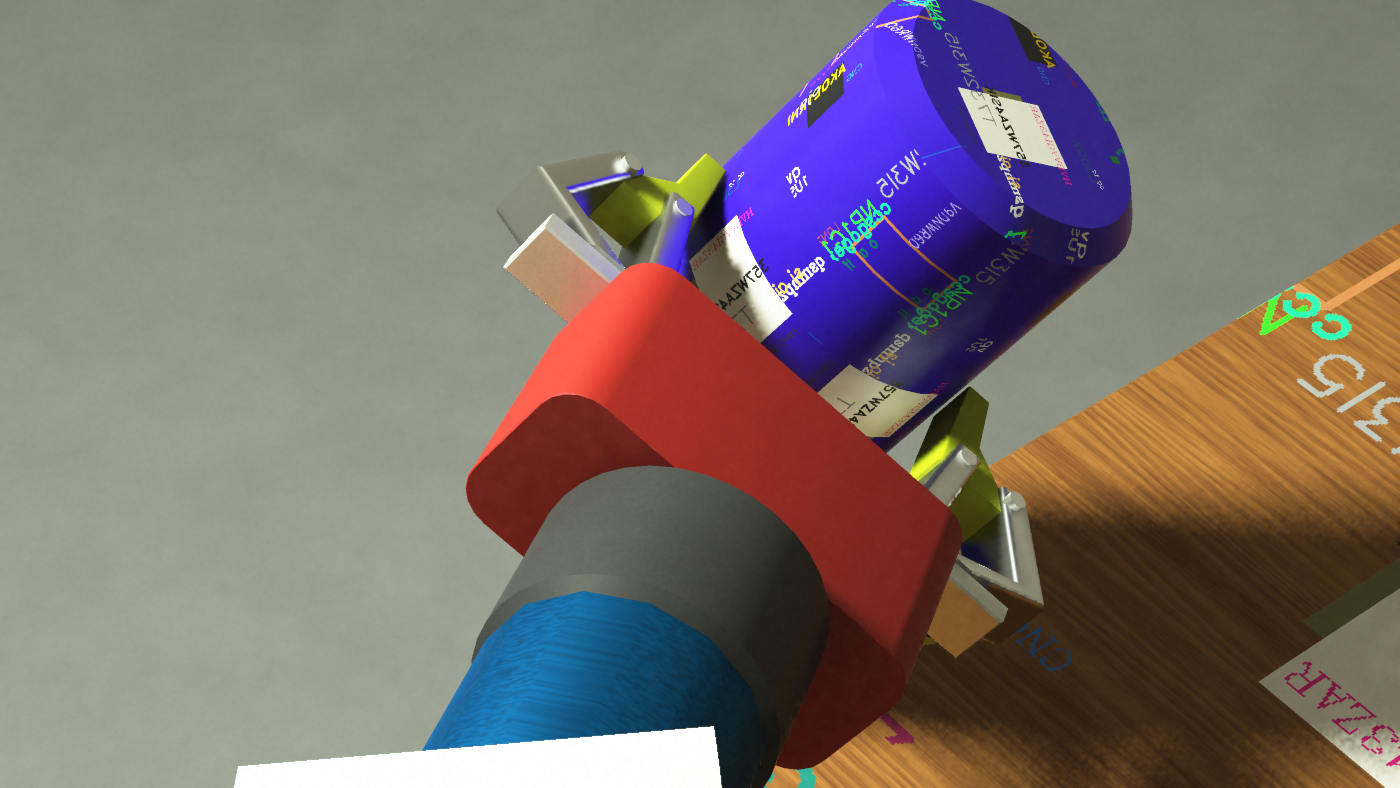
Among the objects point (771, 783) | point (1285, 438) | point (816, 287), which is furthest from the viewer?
point (1285, 438)

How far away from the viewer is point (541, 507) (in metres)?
0.65

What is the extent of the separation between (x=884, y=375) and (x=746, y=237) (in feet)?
0.14

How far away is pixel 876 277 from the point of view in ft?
2.30

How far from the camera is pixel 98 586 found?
167.1 cm

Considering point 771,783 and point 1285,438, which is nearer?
point 771,783

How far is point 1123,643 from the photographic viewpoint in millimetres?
814

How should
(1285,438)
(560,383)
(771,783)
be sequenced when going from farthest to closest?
(1285,438), (771,783), (560,383)

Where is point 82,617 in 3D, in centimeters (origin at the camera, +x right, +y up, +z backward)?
(-31.7, -11.5, -165.6)

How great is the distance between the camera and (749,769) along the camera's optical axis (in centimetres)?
59.9

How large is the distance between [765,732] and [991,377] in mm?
1161

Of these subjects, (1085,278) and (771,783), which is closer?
(1085,278)

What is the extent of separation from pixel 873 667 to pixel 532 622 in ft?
0.27

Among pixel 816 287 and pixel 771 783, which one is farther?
pixel 771 783

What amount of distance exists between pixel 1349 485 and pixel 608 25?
1.20 meters

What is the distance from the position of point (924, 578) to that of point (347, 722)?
0.97 metres

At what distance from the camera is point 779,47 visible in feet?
6.48

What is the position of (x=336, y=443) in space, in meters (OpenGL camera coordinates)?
(-0.196, -0.027, -1.741)

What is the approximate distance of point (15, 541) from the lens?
5.568 ft

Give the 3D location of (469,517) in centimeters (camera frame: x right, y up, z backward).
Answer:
(-12.1, -6.5, -169.7)

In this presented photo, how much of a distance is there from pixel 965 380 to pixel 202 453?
105.9 centimetres

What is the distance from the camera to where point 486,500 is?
0.65m

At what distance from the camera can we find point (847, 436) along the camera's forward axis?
0.68 metres
